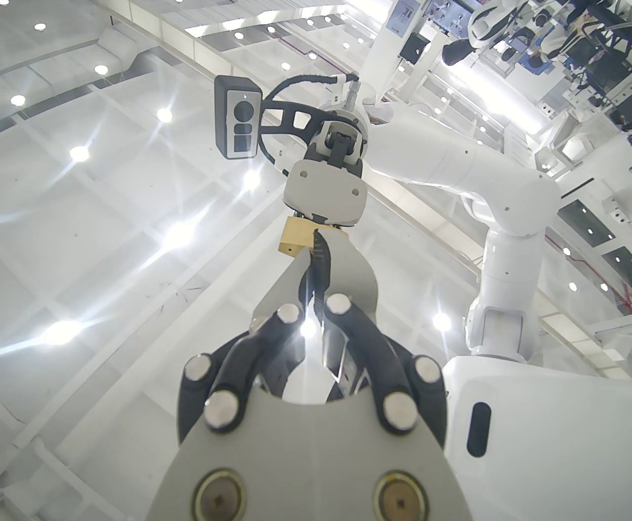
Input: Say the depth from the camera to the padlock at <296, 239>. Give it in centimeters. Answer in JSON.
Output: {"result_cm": 15.3}
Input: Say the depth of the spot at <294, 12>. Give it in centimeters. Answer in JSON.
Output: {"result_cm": 494.6}
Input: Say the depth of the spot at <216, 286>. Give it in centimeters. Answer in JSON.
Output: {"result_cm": 392.3}
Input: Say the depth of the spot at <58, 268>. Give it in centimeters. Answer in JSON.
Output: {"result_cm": 290.6}
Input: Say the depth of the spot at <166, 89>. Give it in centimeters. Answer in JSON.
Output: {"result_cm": 424.3}
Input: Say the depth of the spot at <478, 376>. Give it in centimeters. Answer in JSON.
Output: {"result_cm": 35.2}
